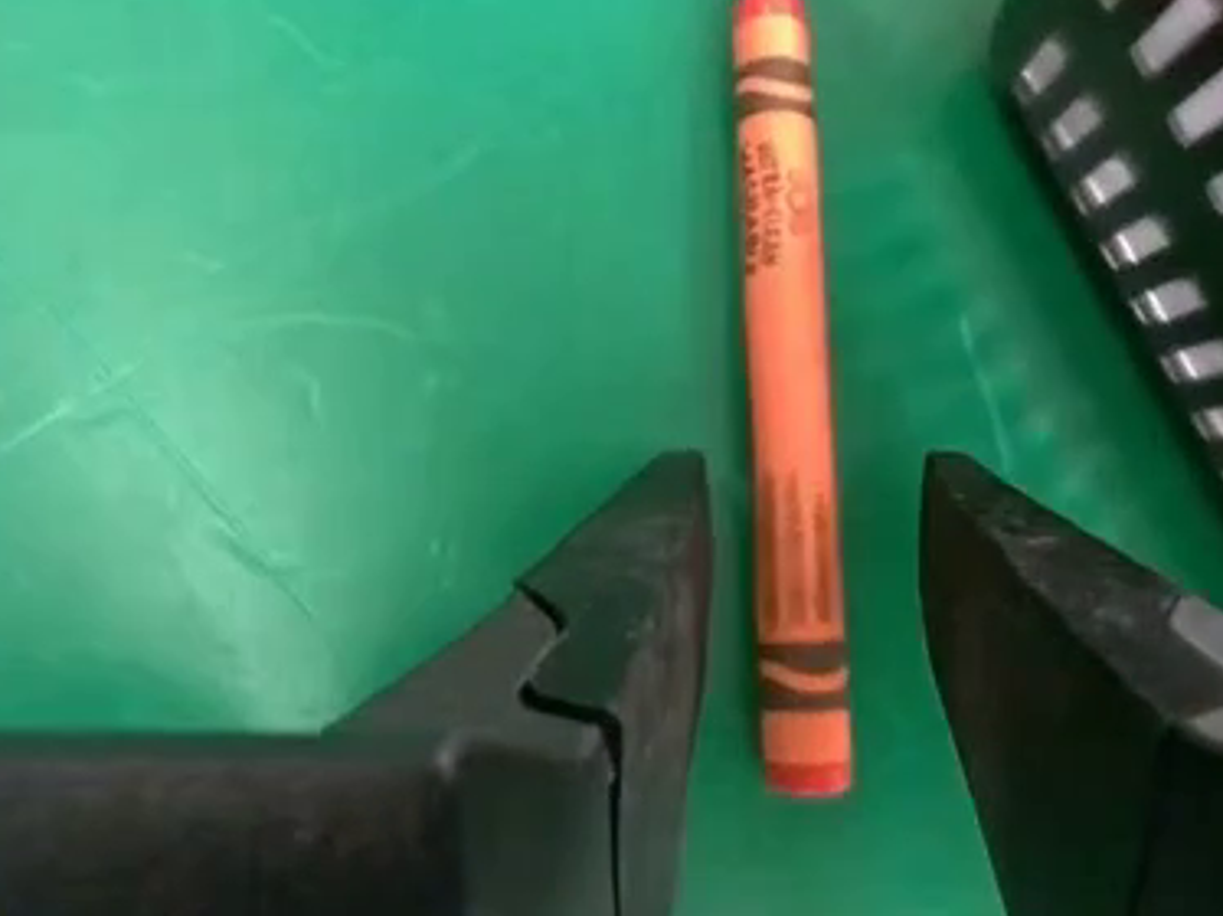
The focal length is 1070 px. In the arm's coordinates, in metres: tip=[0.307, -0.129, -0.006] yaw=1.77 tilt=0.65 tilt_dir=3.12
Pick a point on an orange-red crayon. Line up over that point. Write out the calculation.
Orange-red crayon: at (789, 374)
Where the gripper would land: (836, 511)
Gap right in the image ~ -0.007 m
Gap up in the image ~ 0.013 m
Image right, in the arm's axes = (cos(yaw), sin(yaw)) = (cos(1.77), sin(1.77)) = (-0.198, 0.980)
Image up, in the arm's axes = (-sin(yaw), cos(yaw)) = (-0.980, -0.198)
Move = gap right * image right + gap up * image up = -0.007 * (-0.198, 0.980) + 0.013 * (-0.980, -0.198) = (-0.011, -0.009) m
Target = tip + move = (0.307, -0.129) + (-0.011, -0.009) = (0.296, -0.138) m
Distance to move = sqrt((-0.011)**2 + (-0.009)**2) = 0.014 m
Already lined up (within 0.02 m)? 0.014 < 0.02, so yes
